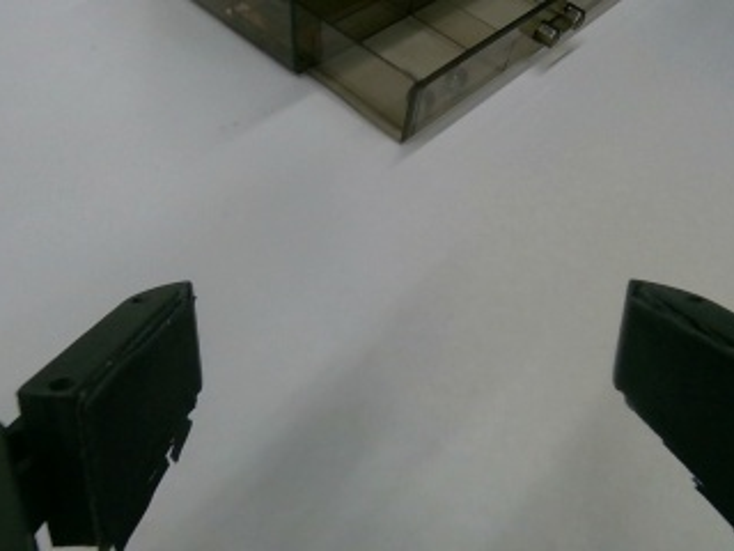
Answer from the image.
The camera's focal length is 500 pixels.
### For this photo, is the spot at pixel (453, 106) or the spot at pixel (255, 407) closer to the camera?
the spot at pixel (255, 407)

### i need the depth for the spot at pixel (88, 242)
approx. 18.1cm

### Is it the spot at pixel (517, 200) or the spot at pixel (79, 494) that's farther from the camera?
the spot at pixel (517, 200)

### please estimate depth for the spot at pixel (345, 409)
approx. 15.3cm

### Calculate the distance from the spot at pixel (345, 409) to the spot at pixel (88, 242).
approx. 11.4cm

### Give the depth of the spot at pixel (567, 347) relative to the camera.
approx. 17.1cm

